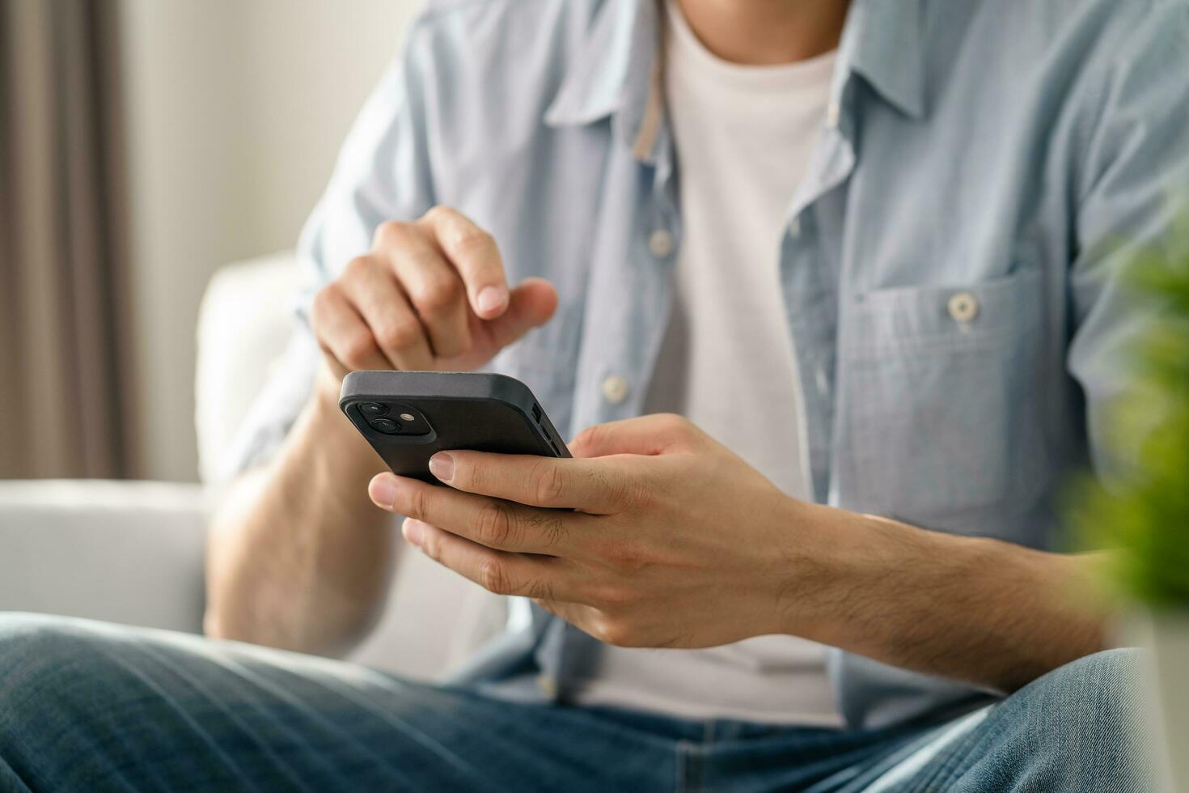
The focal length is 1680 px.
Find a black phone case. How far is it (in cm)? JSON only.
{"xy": [448, 416], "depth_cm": 72.1}
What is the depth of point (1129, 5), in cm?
101.9
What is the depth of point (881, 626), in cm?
86.0
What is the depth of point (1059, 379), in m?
1.032
